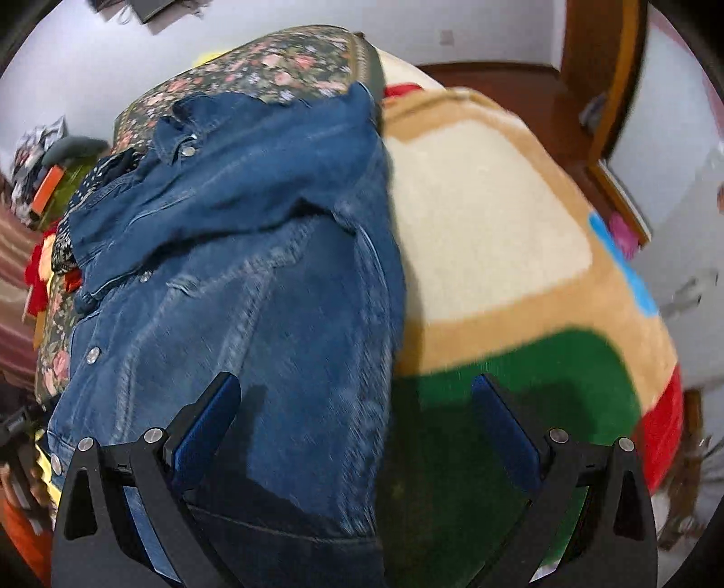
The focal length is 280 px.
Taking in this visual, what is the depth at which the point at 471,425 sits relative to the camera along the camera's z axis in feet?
0.383

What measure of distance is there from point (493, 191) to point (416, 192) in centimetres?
6.1

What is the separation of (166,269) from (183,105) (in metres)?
0.269

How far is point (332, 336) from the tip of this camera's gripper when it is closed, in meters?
0.023

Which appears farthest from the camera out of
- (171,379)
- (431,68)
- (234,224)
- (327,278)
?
(431,68)

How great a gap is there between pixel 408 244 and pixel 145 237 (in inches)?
10.21

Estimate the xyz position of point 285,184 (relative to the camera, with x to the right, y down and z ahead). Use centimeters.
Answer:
(-5.3, -9.0, 19.9)

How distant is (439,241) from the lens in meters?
0.180

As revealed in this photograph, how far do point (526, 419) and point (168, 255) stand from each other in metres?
0.282

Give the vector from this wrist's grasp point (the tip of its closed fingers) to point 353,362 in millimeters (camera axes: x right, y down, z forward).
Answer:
(-1, -9, -7)

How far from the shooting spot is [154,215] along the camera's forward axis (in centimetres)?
24.2

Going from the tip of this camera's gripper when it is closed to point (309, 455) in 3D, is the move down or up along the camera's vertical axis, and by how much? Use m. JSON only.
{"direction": "down", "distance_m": 0.024}

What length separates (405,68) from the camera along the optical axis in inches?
15.50

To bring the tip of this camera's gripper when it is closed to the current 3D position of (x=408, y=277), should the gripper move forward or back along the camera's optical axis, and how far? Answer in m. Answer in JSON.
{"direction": "forward", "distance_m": 0.045}

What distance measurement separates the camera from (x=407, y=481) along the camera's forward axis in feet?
0.358

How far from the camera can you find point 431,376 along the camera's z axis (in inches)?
5.40

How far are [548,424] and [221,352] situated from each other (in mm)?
170

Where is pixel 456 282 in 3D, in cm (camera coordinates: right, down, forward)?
(6.3, -1.1, 16.3)

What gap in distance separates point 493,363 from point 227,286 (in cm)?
16.0

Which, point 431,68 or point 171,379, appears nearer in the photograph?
point 171,379

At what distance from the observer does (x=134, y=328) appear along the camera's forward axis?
167 mm

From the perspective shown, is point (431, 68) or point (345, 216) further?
point (431, 68)

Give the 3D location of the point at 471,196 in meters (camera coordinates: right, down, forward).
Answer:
(0.089, -0.078, 0.187)

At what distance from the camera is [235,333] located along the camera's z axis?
0.138 m

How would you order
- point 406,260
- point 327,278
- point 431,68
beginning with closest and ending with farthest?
point 327,278, point 406,260, point 431,68

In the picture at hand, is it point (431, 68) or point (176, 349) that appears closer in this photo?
point (176, 349)

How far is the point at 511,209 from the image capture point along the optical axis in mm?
176
